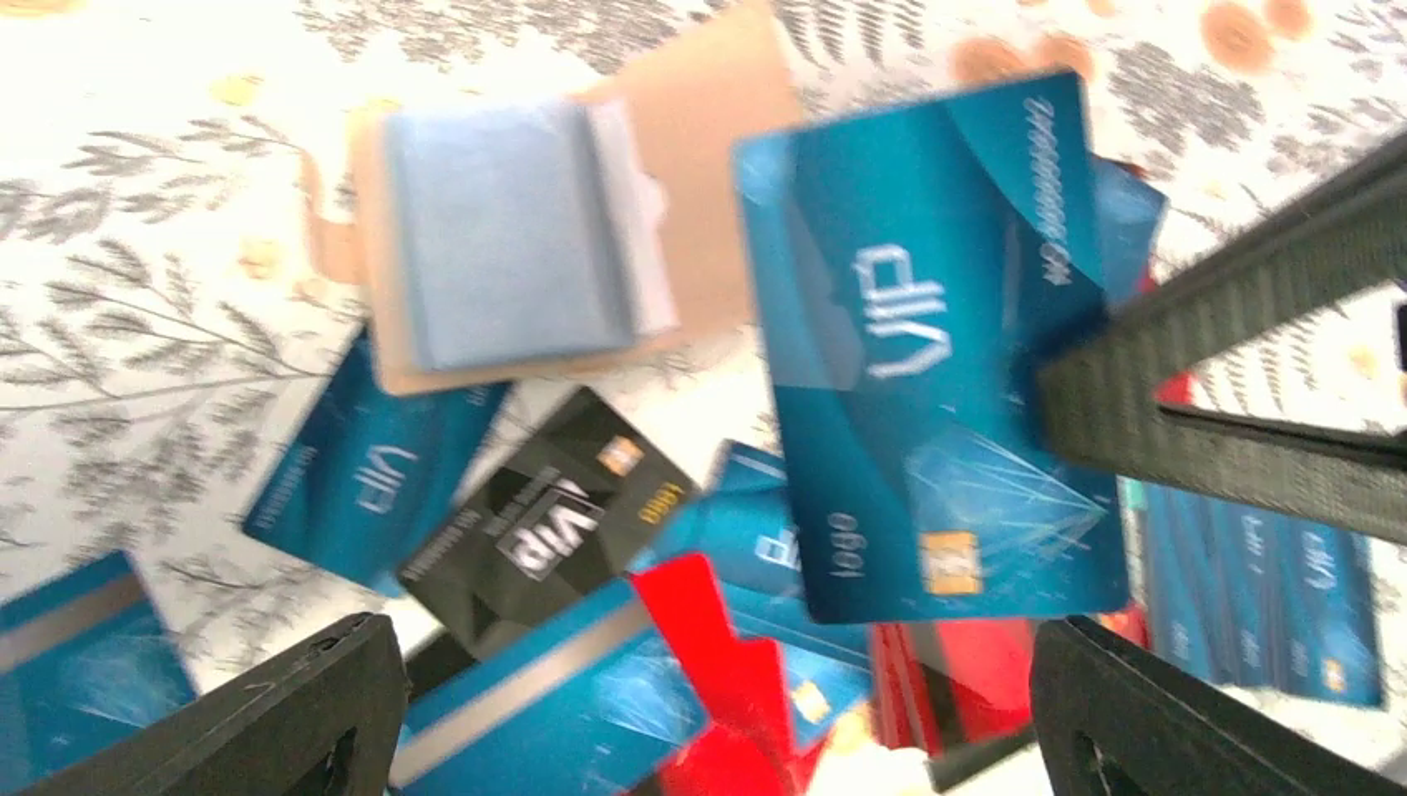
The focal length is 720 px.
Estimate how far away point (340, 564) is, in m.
0.22
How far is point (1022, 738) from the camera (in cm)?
24.7
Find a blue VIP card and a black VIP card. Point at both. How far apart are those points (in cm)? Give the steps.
Blue VIP card: pixel (349, 509), depth ≈ 22.1 cm
Black VIP card: pixel (545, 534), depth ≈ 22.9 cm
Difference in the image plane ≈ 6.0 cm
Depth difference = 22.9 − 22.1 = 0.8 cm
Straight-line distance = √(difference in the image plane² + depth difference²) = √(6.0² + 0.8²) = 6.1 cm
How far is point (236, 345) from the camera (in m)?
0.23
